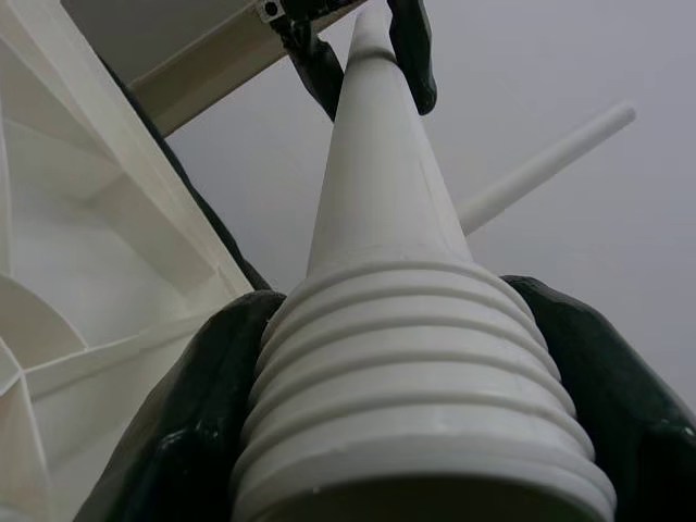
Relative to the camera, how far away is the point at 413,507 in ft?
0.206

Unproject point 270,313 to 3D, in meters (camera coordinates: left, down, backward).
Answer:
(0.014, 0.011, -0.078)

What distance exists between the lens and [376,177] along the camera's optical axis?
0.094 metres

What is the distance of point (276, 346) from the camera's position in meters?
0.065

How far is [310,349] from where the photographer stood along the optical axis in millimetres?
61

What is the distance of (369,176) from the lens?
9.5cm

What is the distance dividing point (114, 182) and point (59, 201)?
0.049 metres

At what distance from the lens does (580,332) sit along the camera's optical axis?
67 millimetres

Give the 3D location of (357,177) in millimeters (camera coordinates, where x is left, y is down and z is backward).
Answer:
(-2, -16, -96)

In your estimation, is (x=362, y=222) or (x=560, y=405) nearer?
(x=560, y=405)

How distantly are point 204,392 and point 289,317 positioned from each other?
16 mm

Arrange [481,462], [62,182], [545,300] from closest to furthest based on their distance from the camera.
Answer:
[481,462] < [545,300] < [62,182]

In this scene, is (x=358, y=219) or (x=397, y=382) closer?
(x=397, y=382)

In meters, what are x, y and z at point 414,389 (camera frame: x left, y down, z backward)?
(-0.009, 0.018, -0.058)

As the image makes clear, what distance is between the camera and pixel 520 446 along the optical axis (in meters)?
0.055

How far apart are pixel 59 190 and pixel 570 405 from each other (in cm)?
26.0

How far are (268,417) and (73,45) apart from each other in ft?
1.338

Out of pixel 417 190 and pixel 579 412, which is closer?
pixel 579 412

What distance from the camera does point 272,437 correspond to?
0.059 m

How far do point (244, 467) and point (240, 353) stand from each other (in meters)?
0.016

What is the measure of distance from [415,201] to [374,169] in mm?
15

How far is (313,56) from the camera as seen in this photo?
0.215 meters

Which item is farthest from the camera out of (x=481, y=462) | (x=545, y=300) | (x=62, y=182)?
(x=62, y=182)
